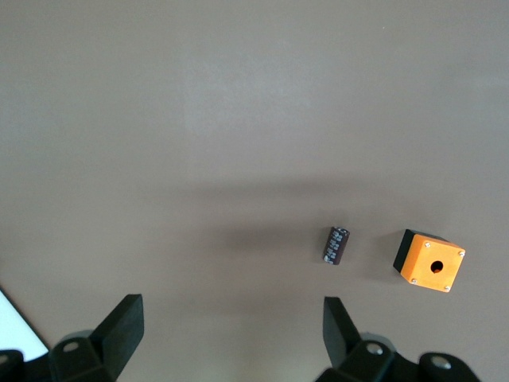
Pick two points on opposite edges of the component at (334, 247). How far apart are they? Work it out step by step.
Physical span: about 6.6 cm
Edge pixels: (329, 263), (341, 228)
Span in the image = sqrt((341 - 329)^2 + (263 - 228)^2) = 37 px
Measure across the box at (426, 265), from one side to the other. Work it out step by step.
Physical span: about 8.4 cm
Edge pixels: (419, 286), (436, 238)
Span in the image = sqrt((436 - 419)^2 + (286 - 238)^2) = 51 px
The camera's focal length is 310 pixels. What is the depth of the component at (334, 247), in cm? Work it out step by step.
Distance from the camera = focal length * physical span / span in the image = 310 * 6.6 / 37 = 55.3 cm
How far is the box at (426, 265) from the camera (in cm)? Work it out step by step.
Distance from the camera = focal length * physical span / span in the image = 310 * 8.4 / 51 = 51.1 cm
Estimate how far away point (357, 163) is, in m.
0.530
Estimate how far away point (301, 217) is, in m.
0.549
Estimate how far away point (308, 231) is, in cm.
55.5
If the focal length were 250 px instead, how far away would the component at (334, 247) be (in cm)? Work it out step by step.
Distance from the camera = focal length * physical span / span in the image = 250 * 6.6 / 37 = 44.6 cm
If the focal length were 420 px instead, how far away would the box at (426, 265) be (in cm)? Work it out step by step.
Distance from the camera = focal length * physical span / span in the image = 420 * 8.4 / 51 = 69.2 cm
